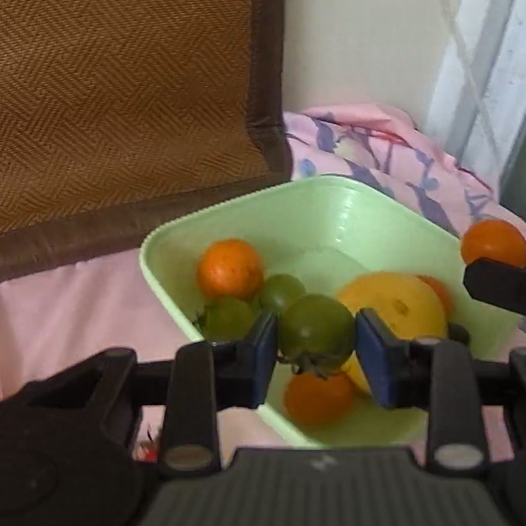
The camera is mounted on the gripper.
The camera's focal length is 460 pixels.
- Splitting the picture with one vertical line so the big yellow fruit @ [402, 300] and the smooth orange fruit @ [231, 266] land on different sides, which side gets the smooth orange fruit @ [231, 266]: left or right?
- left
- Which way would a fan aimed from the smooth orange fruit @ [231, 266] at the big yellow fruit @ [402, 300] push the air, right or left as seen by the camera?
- right
